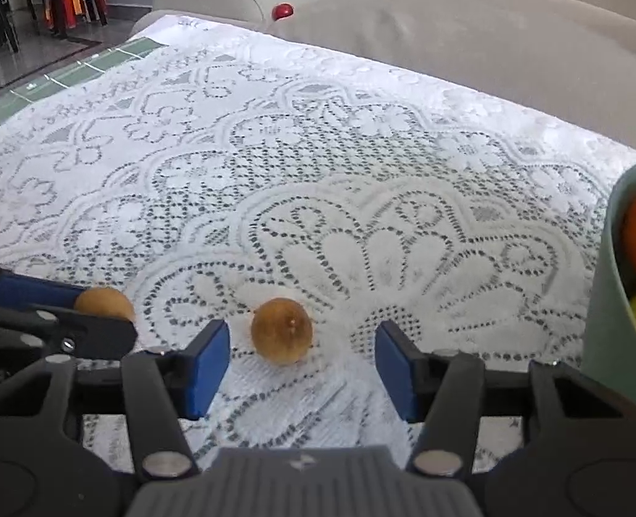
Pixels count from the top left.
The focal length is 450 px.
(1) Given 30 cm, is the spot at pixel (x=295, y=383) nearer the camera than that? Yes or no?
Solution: yes
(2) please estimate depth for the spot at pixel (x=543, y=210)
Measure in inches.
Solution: 10.6
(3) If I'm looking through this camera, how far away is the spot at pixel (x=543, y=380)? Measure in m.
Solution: 0.082
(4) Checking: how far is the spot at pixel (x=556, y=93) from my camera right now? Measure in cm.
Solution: 40.3
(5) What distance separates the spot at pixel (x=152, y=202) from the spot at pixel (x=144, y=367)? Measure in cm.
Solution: 21.8
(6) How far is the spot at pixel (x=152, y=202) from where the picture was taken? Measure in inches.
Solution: 11.2
